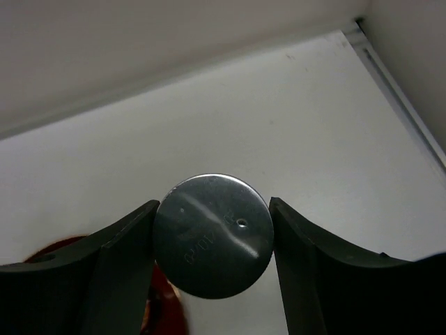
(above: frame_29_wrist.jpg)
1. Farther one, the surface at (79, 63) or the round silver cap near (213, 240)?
I think the surface at (79, 63).
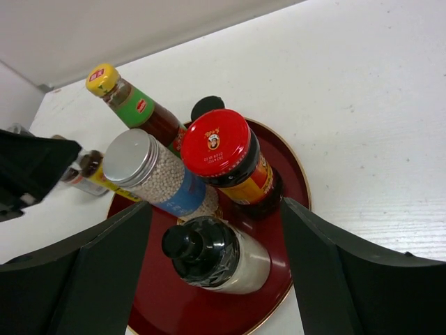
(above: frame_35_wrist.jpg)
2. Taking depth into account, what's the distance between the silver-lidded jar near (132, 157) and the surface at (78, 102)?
Looks like 50.8 cm.
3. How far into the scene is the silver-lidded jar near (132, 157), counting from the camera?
Depth: 25.1 cm.
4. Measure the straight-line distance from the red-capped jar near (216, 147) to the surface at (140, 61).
roughly 47.6 cm
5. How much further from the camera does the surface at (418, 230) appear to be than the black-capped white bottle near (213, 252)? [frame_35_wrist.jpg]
Approximately 4.7 cm.
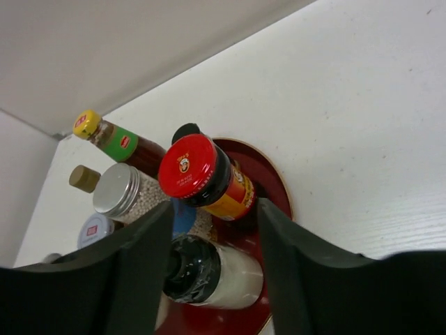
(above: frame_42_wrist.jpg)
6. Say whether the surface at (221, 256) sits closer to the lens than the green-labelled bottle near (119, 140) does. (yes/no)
yes
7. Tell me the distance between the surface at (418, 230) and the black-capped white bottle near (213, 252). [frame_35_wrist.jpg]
Straight line: 20.4 cm.
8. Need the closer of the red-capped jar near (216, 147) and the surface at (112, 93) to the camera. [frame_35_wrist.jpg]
the red-capped jar near (216, 147)
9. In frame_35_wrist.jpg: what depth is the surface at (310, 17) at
About 44.7 cm.
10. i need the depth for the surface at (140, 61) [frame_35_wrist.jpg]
It's about 61.2 cm away.
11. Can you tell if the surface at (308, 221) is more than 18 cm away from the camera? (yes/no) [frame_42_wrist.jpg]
yes
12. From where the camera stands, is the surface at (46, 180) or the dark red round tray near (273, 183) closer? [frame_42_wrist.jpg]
The nearer one is the dark red round tray near (273, 183).
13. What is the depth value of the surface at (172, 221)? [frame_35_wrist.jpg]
That's 38.8 cm.
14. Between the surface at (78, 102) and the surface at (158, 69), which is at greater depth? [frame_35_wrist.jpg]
The farther one is the surface at (78, 102).
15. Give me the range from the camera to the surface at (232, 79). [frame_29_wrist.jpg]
Maybe 48.9 cm.
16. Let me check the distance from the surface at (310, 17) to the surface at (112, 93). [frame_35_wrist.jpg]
Roughly 35.5 cm in a straight line.
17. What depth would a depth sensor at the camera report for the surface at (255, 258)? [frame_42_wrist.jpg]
I'd say 32.5 cm.
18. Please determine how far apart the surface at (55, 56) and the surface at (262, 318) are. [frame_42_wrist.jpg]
Somewhere around 66.8 cm.
